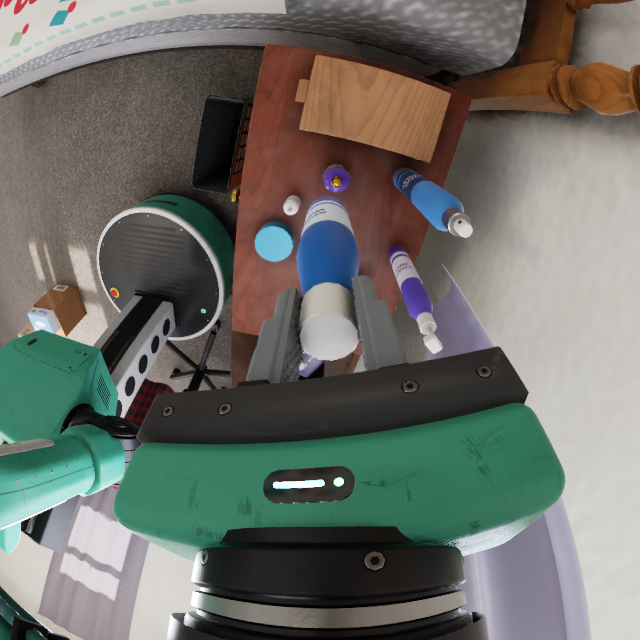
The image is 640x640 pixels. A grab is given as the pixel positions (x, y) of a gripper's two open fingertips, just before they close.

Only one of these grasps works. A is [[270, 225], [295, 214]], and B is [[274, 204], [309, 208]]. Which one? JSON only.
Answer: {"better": "B", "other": "slips"}

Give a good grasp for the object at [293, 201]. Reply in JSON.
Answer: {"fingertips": [[278, 200], [303, 212]]}

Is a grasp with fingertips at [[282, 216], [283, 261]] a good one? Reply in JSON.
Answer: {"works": true}

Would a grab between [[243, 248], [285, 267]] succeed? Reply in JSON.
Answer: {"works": false, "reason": "slips"}

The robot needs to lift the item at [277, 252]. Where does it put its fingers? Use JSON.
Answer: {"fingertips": [[253, 229], [297, 249]]}

